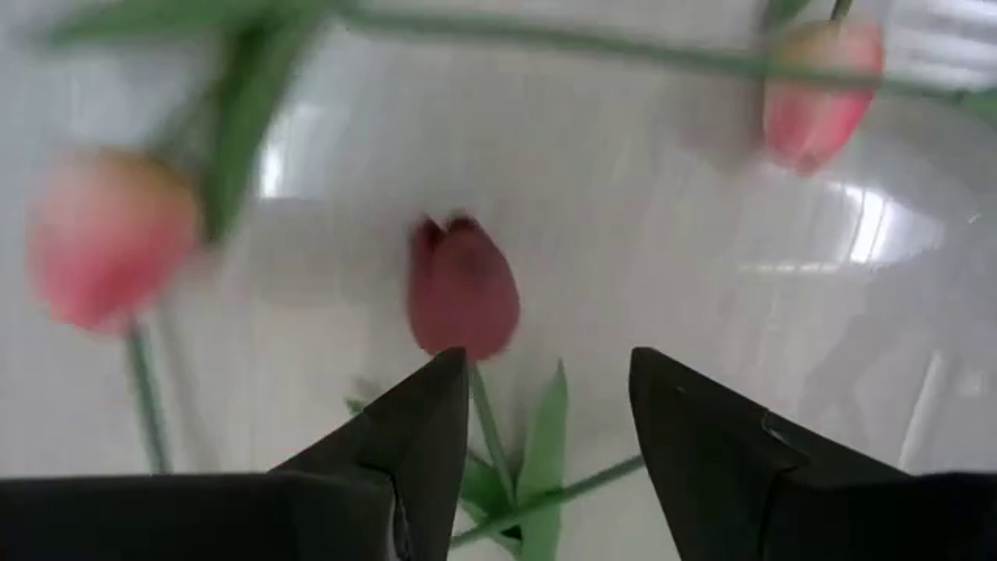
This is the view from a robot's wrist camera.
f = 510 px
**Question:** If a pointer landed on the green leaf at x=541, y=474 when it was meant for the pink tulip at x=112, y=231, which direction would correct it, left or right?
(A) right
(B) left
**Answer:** B

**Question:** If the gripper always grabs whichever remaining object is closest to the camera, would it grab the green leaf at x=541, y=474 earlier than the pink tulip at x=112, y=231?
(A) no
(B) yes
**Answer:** A

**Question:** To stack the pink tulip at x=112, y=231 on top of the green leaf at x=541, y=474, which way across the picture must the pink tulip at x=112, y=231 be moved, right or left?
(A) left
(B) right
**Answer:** B

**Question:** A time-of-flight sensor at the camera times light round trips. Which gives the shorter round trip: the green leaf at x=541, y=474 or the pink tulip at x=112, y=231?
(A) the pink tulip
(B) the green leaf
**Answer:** A

